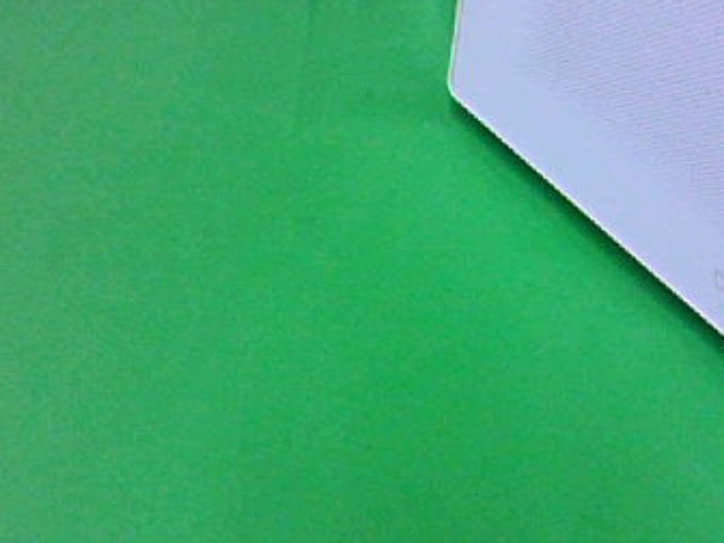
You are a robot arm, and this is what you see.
Operator: Pixel 707,270 closer than pixel 70,145?
1: Yes
2: No
Robot: 1: Yes
Operator: Measure the straight-line distance from pixel 707,270 to pixel 261,330.
1: 19 cm
2: 41 cm
Robot: 1: 19 cm
Operator: How far is pixel 408,39 from me, looking through this camera?
1: 253 cm
2: 58 cm
3: 122 cm
4: 526 cm
Robot: 2: 58 cm
Operator: distance camera pixel 261,330
1: 66 cm
2: 96 cm
3: 140 cm
4: 46 cm
Robot: 4: 46 cm
Operator: I need to know which is nearer the camera, pixel 509,324 or pixel 401,121.
1: pixel 509,324
2: pixel 401,121
Robot: 1: pixel 509,324
Operator: Camera distance of pixel 716,259?
1: 44 cm
2: 71 cm
3: 190 cm
4: 116 cm
Robot: 1: 44 cm
Operator: Straight-line distance, pixel 716,259 to pixel 509,324?
1: 9 cm
2: 4 cm
3: 6 cm
Robot: 1: 9 cm
